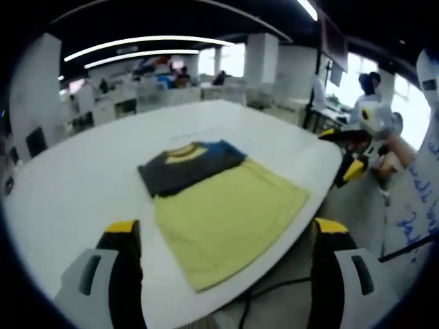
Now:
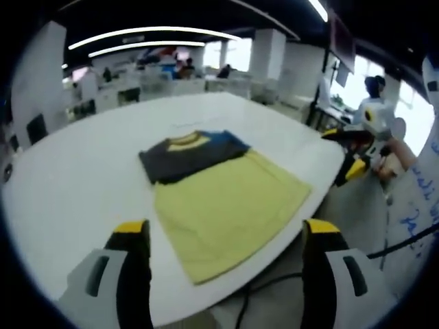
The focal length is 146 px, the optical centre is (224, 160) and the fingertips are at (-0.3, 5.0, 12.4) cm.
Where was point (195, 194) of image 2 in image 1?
[193, 205]
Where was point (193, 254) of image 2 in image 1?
[193, 263]
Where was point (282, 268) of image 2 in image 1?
[281, 274]
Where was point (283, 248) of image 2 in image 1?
[282, 254]
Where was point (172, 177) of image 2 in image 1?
[171, 189]
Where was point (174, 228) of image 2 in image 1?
[175, 239]
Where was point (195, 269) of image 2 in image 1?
[196, 278]
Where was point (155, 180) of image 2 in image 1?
[154, 193]
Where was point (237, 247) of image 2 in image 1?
[237, 255]
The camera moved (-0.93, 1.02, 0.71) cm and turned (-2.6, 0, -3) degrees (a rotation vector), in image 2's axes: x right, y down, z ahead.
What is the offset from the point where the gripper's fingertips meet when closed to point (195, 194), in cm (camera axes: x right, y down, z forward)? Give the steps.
Match in image 1: (193, 205)
Lens distortion: small
With the camera's turn undone = (193, 205) rotated by (2.6, 0, 3) degrees = (191, 196)
Parallax in x = 191 − 195 = -4 px, too small to triangulate
Depth by eye ≈ 31.5 cm
Right of the camera ≈ -6.6 cm
Down from the camera ≈ 7.5 cm
Offset = (right, down, depth) − fingertips = (-6.6, 7.5, 31.5) − (-0.3, 5.0, 12.4) = (-6.3, 2.5, 19.1) cm
Between the fingers? no
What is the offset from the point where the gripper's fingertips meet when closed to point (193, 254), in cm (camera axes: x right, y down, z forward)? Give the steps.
Match in image 1: (193, 263)
Lens distortion: too large to triangulate
Depth by eye ≈ 20.3 cm
Right of the camera ≈ -5.3 cm
Down from the camera ≈ 15.7 cm
Offset = (right, down, depth) − fingertips = (-5.3, 15.7, 20.3) − (-0.3, 5.0, 12.4) = (-5.0, 10.7, 7.9) cm
Between the fingers? no
